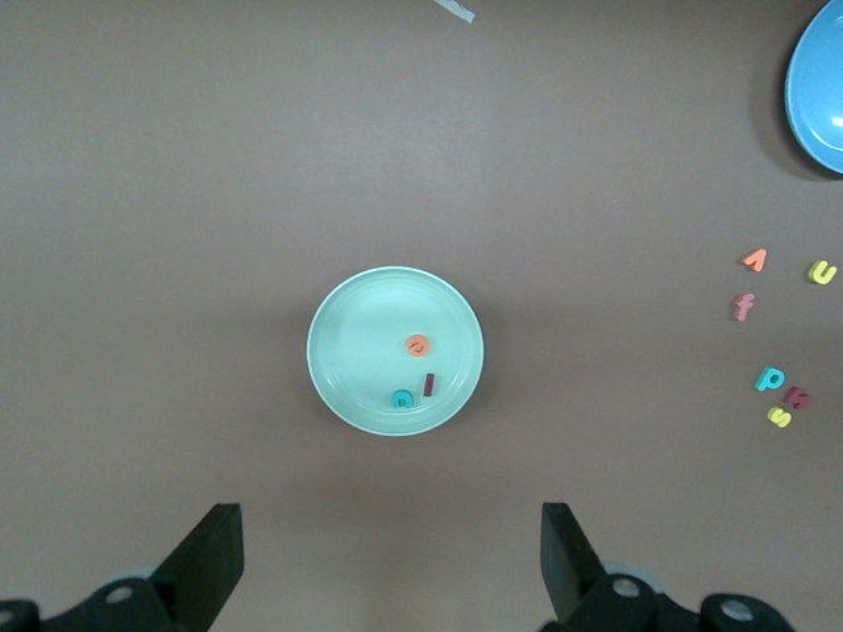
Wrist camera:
the green plate @ [349, 362] lateral offset ... 3.1 inches to the left.
end effector to the green plate @ [349, 362] axial ... 16.9 inches.
